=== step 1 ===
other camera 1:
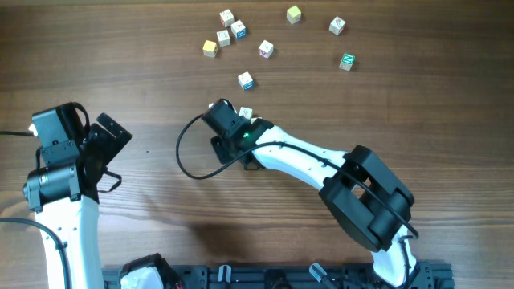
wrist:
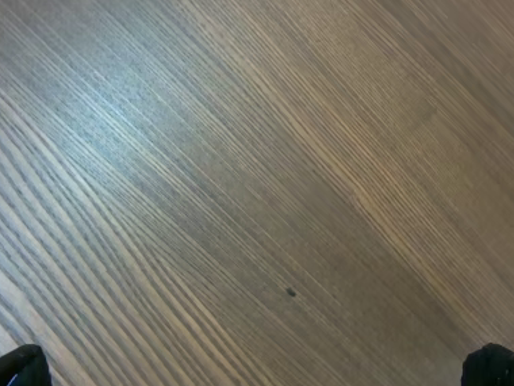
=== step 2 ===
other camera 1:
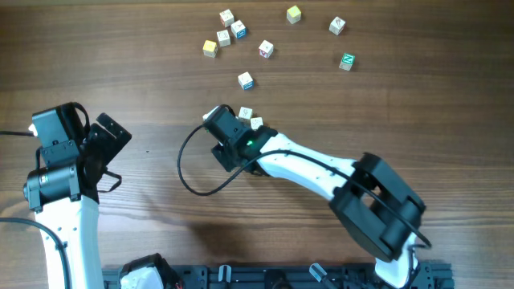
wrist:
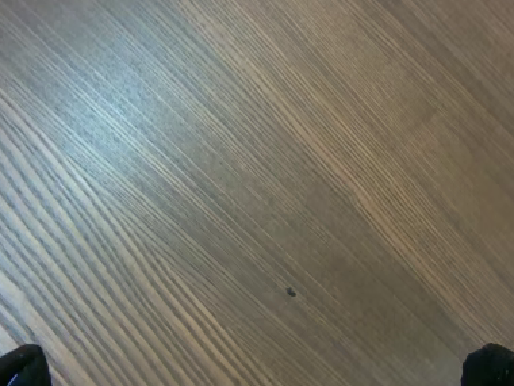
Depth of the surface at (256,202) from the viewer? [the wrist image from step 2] 29.4 cm.
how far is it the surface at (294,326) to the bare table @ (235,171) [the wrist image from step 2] 10.9 cm.
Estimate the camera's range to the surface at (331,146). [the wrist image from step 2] 31.0 cm.
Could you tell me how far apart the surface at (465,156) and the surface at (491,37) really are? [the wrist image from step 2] 10.3 cm.
